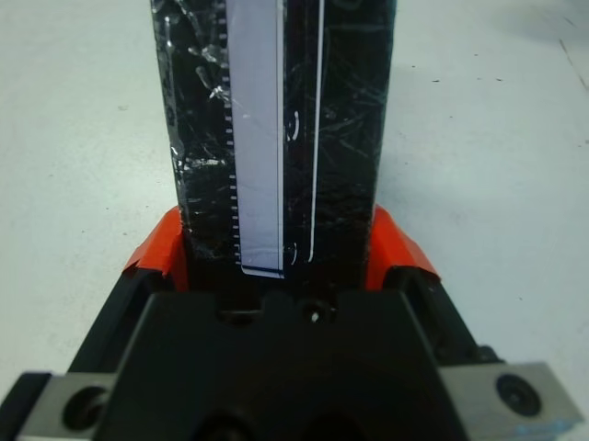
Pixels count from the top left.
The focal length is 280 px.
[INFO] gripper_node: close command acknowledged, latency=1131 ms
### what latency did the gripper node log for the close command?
It logged a latency of 1131 ms.

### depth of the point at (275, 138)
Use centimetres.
8.1 cm

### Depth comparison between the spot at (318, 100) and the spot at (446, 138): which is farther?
the spot at (446, 138)

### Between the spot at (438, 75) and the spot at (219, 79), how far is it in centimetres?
15.0 cm

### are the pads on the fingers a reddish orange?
Yes, reddish orange.

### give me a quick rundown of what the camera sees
A black gripper with orange-red finger pads is at the bottom of the view, with a shiny black box-like item between its fingers. The item has a pale grey stripe and thin white lines down its face. Behind it is a plain off-white surface with a few dark specks.

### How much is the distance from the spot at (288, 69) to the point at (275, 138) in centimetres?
1.8 cm

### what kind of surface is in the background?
Off-white, with small dark marks

